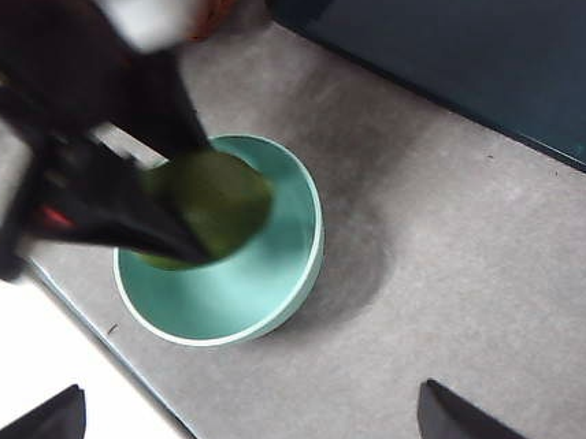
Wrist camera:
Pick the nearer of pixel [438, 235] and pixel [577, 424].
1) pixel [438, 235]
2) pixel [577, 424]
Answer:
2)
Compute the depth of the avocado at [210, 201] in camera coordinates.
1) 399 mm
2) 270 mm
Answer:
2)
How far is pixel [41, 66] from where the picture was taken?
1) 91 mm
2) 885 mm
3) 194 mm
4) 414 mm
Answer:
3)
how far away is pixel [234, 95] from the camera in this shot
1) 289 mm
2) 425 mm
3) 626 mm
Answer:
2)
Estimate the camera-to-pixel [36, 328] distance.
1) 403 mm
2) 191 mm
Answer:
1)
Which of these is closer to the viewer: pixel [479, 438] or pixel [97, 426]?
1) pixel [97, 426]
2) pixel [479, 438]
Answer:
2)
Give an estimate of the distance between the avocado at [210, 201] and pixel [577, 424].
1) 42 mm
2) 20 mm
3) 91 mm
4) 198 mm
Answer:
4)
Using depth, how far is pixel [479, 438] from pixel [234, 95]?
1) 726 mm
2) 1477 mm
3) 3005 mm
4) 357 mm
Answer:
4)
